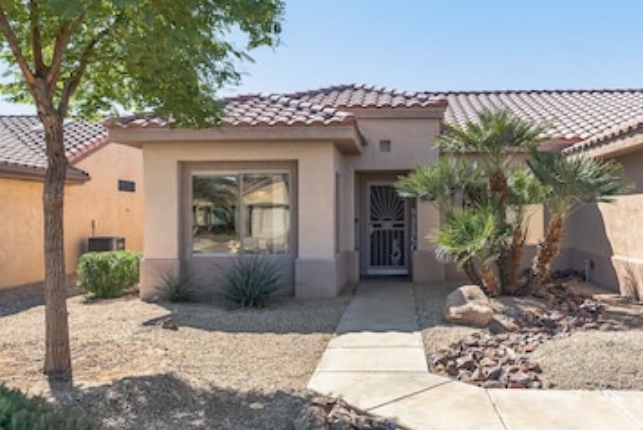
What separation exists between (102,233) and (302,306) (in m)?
10.7

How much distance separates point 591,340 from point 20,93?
8.95 m

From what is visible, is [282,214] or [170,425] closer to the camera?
[170,425]

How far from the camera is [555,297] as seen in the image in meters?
10.8

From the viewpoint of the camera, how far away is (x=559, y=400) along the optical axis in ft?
18.6

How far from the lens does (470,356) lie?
727 centimetres

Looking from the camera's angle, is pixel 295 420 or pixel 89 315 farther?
pixel 89 315

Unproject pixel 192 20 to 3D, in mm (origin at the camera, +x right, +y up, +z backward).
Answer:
(-1347, 2079, -5918)

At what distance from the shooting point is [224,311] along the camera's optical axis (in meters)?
10.9

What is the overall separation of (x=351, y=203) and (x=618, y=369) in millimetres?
9109

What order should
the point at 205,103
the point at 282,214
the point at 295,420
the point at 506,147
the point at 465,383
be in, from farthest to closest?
the point at 282,214 → the point at 506,147 → the point at 205,103 → the point at 465,383 → the point at 295,420

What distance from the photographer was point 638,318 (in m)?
9.00

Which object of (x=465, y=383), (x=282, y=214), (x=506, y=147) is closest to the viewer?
(x=465, y=383)

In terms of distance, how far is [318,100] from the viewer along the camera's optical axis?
16124mm

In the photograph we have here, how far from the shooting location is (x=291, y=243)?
1249cm

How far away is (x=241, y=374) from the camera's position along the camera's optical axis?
22.6 feet

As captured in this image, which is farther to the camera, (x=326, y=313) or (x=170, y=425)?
(x=326, y=313)

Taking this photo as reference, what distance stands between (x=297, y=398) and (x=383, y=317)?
4.38m

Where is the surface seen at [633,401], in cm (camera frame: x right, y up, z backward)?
(344, -206, -553)

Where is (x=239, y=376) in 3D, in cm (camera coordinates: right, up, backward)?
(-99, -202, -682)

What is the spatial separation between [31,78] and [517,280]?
940 cm

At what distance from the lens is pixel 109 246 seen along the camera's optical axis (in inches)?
711

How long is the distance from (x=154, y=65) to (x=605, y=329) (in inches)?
304
